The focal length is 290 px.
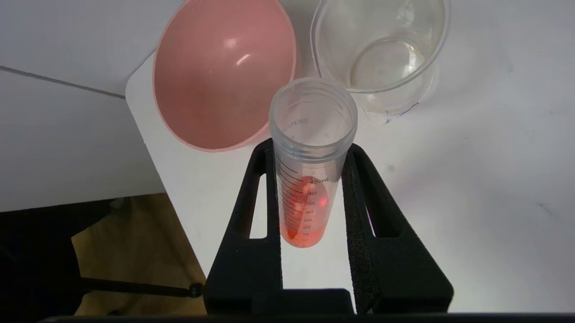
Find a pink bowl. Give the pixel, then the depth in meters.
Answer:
(224, 72), 0.322 meters

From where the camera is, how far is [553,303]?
220 mm

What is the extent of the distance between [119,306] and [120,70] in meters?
1.535

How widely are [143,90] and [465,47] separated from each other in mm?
373

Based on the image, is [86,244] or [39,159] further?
[86,244]

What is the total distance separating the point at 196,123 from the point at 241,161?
0.216 ft

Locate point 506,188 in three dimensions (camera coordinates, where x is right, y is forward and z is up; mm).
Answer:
(180, 233, -24)

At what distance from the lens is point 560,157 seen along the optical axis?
220 mm

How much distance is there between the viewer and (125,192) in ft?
2.578

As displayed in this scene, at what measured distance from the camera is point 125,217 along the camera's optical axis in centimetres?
151.0

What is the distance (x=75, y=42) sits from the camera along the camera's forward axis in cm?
31.4

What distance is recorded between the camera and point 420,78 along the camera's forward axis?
25.8 centimetres

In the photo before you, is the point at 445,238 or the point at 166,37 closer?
the point at 445,238

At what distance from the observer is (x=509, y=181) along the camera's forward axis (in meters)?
0.232

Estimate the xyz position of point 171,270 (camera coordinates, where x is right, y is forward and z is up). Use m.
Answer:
(-0.540, 1.377, -0.533)

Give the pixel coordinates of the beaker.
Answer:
[381,49]

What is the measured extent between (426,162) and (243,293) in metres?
0.235

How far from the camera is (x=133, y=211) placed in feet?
4.875

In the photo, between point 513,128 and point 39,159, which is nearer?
point 513,128
